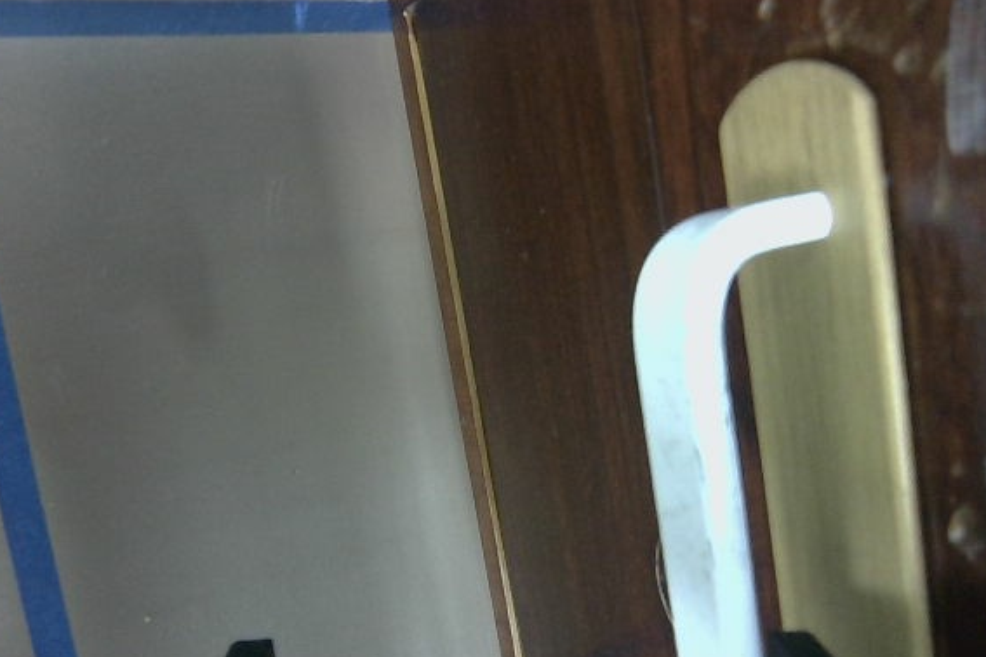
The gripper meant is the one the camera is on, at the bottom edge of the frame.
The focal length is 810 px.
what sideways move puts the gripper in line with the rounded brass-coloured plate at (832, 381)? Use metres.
Right 0.050 m
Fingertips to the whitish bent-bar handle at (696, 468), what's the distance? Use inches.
~2.4 in
